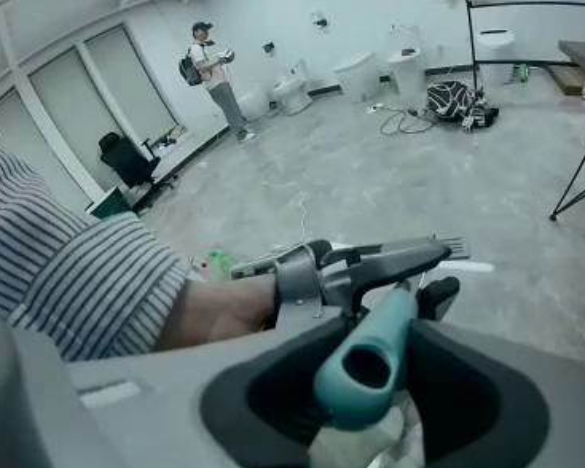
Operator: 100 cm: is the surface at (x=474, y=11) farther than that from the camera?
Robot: Yes.
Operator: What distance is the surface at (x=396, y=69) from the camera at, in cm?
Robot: Approximately 207.4 cm.
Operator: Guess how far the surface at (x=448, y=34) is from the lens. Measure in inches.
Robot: Estimated at 73.4 in.
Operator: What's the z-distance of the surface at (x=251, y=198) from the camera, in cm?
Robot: Approximately 208.7 cm.
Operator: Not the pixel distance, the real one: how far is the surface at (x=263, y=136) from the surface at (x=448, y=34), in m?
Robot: I get 2.772 m.
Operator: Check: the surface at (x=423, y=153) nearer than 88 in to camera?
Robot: Yes.
